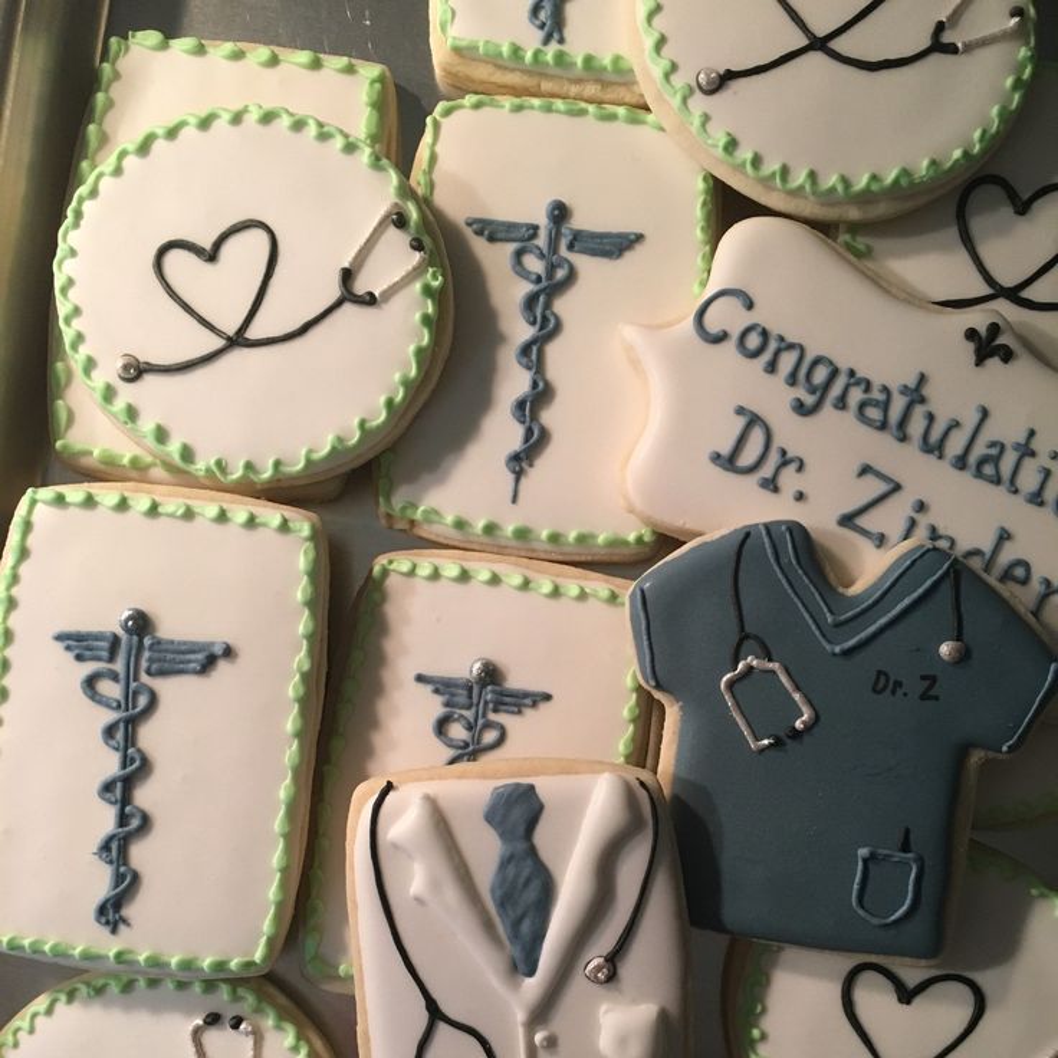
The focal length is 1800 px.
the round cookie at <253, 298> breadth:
8.5 centimeters.
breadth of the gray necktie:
1.1 centimeters.
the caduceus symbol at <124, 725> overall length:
6.7 centimeters.
